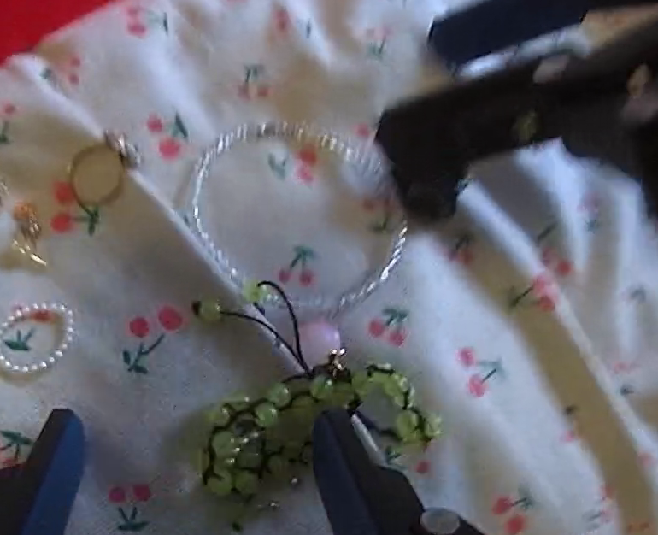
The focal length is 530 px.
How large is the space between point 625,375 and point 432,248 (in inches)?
3.58

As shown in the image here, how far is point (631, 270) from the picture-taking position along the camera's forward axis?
186 mm

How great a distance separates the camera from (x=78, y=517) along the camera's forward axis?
0.099 m

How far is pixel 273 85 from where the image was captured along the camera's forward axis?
16.1 centimetres

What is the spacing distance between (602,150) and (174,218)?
0.102 m

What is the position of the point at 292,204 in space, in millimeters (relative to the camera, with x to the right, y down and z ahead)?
(-10, -18, 149)

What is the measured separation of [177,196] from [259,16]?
7.6cm

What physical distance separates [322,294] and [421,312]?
3.0 cm

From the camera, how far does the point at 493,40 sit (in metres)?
0.155

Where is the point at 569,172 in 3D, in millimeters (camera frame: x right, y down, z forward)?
(96, -37, 190)

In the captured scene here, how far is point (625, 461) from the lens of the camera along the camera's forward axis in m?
0.155

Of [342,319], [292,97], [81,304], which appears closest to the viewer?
[81,304]

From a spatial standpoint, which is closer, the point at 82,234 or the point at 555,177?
the point at 82,234

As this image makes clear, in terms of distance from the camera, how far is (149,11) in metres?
0.153

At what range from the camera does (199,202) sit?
0.455ft

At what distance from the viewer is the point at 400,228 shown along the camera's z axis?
159 millimetres

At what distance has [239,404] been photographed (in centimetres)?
12.1

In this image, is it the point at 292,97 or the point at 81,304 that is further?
the point at 292,97

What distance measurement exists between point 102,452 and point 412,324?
0.088m

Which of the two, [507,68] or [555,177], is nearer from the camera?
[507,68]

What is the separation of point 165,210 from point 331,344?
0.183 feet

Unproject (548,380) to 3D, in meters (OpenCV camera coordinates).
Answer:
(0.071, 0.034, 0.155)

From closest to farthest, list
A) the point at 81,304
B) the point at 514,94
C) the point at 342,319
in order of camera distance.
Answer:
the point at 514,94 → the point at 81,304 → the point at 342,319
